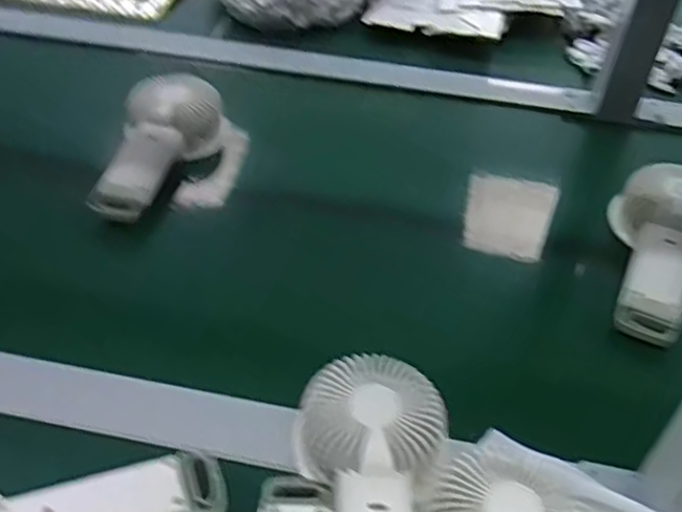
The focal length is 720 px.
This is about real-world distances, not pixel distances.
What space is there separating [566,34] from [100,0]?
0.534 m

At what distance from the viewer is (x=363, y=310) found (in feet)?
3.405

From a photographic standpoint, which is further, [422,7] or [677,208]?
[422,7]

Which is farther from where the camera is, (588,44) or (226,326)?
(226,326)

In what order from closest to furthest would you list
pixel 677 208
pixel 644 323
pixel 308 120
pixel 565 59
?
pixel 644 323
pixel 677 208
pixel 565 59
pixel 308 120

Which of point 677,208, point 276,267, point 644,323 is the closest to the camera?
point 644,323

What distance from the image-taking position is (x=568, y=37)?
808 millimetres

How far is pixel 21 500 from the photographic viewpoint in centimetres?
36.2

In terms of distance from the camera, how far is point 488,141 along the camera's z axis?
3.155 feet

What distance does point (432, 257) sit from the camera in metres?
1.027

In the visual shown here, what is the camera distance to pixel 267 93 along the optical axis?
0.864 m

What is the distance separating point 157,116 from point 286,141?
318 millimetres

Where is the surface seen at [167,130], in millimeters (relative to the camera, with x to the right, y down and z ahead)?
(-150, -108, 617)

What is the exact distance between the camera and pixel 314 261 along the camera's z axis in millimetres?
1014

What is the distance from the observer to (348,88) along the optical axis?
90.6cm

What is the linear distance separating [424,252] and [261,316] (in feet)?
0.821

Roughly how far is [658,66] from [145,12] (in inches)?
22.19

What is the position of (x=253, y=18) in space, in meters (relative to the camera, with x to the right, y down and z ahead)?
(-0.096, -0.259, 0.782)

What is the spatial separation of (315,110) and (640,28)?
40.3cm

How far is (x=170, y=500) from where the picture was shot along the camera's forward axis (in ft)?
1.213

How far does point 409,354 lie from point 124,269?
0.418 meters

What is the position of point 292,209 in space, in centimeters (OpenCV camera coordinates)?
(-6.6, -6.3, 97.2)

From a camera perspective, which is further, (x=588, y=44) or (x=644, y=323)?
(x=588, y=44)
